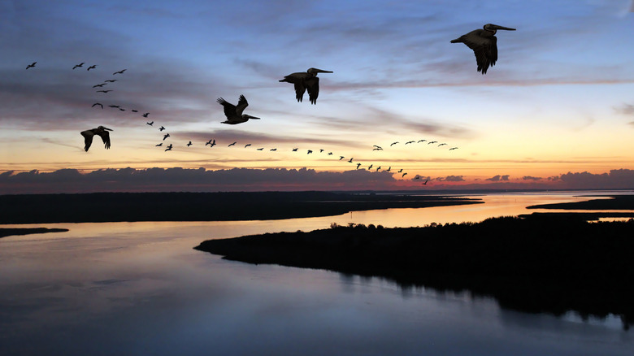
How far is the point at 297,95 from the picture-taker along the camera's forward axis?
40.7 feet

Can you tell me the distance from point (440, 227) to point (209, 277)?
72.0ft

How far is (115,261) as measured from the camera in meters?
48.2

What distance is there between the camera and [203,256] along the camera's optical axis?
5091 cm

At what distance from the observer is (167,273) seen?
1668 inches

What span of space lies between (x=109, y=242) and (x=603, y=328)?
5256 cm

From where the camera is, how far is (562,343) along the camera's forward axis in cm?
2445

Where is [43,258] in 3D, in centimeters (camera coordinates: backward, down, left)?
(-4959, 755, 2581)

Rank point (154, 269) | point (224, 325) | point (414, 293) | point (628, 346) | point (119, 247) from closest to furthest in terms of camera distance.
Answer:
point (628, 346), point (224, 325), point (414, 293), point (154, 269), point (119, 247)

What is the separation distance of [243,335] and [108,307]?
10.3 m

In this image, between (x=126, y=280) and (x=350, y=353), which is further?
(x=126, y=280)

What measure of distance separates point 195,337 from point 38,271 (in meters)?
23.3

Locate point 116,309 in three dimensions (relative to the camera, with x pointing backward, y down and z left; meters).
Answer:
(-31.64, 7.90, 12.06)

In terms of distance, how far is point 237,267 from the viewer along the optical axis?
4500cm

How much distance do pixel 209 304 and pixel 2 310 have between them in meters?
11.9

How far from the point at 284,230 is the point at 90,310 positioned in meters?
44.8

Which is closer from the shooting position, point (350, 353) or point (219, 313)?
point (350, 353)

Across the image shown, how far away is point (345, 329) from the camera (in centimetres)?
2766

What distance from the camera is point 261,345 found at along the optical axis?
2528 centimetres

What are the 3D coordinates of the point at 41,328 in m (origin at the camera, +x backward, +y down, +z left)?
(-27.64, 7.93, 14.51)

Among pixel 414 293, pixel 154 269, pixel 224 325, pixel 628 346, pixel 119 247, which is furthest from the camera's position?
pixel 119 247

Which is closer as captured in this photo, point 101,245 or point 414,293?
point 414,293

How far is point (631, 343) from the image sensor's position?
24.4 meters
